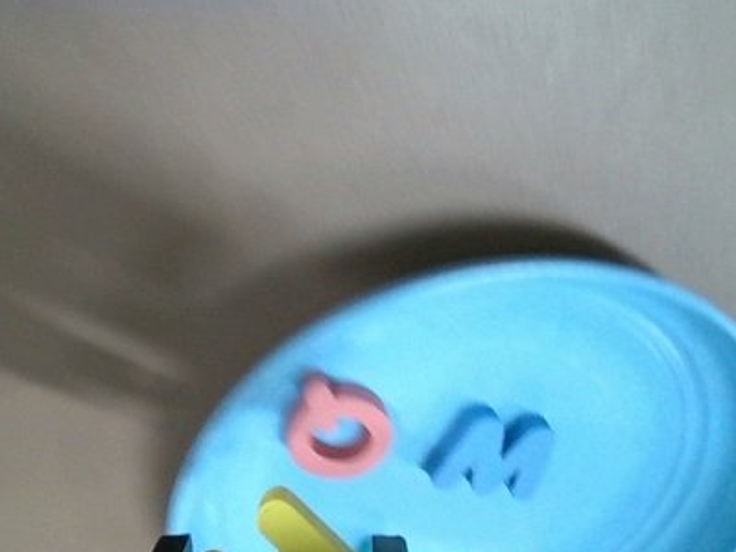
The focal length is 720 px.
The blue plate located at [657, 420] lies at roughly 24.2cm from the camera.
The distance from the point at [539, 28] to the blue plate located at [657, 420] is 13.8cm.
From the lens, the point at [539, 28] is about 17.7cm away.
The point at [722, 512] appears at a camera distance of 25.1cm.
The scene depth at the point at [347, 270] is 19.9cm.
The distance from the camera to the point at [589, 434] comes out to 24.2cm.
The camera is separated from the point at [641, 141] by 19.6cm.
